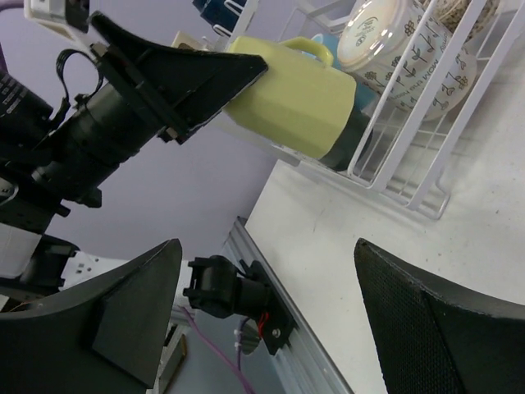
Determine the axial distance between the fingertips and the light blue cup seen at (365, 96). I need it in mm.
318 mm
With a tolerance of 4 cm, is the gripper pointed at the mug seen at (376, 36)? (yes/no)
no
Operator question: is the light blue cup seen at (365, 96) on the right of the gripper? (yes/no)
yes
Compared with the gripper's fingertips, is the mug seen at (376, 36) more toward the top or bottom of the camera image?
top
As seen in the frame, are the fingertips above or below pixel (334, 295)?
above
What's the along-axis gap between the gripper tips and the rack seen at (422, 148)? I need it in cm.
23.3 cm
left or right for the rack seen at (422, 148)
right
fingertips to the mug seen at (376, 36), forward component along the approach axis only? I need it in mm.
220 mm
